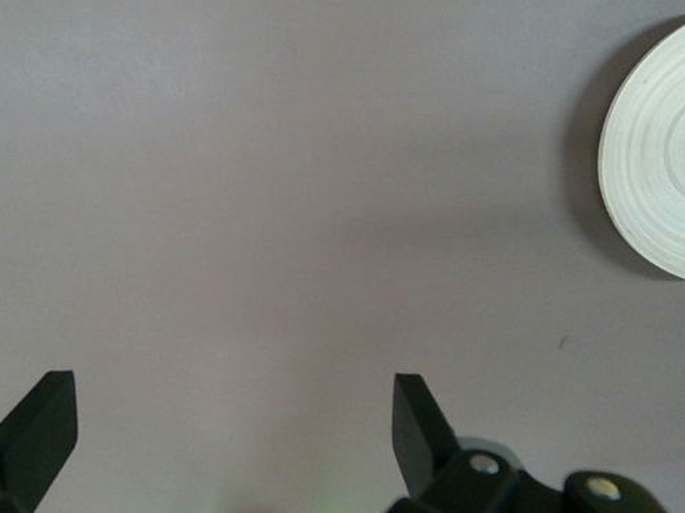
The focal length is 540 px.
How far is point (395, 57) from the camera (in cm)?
59.4
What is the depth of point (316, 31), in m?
0.592
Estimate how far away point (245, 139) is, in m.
0.617
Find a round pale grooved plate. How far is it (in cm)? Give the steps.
Location: (655, 139)
Opposite edges: (653, 47), (653, 263)
Size in pixels = 263 − 47 = 216 px
Actual size ≈ 23.2 cm
Depth = focal length × actual size ÷ size in pixels = 540 × 23.2 ÷ 216 = 58.0 cm
